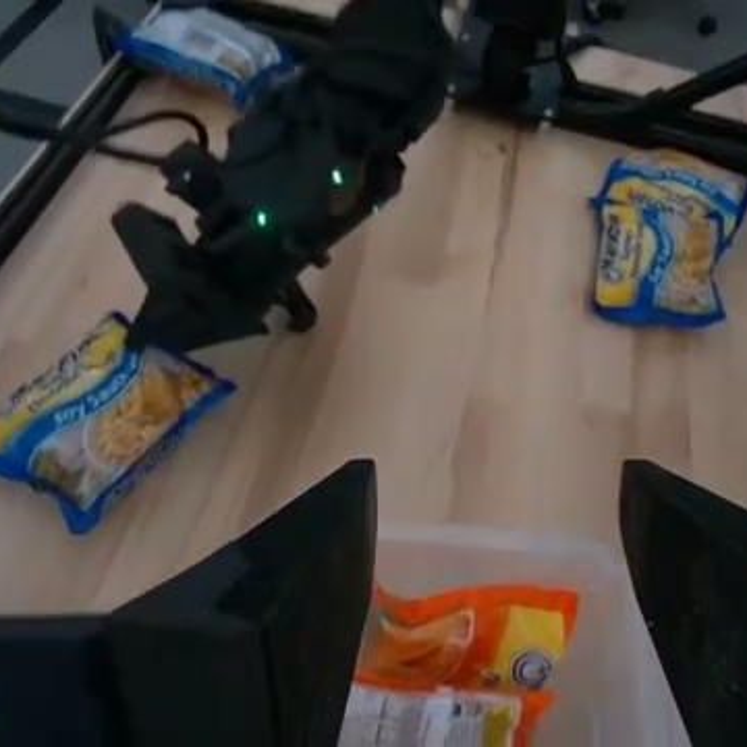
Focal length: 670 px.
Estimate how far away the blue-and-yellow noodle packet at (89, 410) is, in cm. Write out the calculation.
True span: about 10.0 cm
Endpoints: (47, 367), (147, 470)
Apparent span = sqrt((147 - 47)^2 + (470 - 367)^2) = 144 px
Depth = focal length * true span / apparent span = 670 * 10.0 / 144 = 46.5 cm
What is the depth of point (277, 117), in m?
0.357
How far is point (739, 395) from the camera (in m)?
0.588
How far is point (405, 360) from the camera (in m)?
0.546
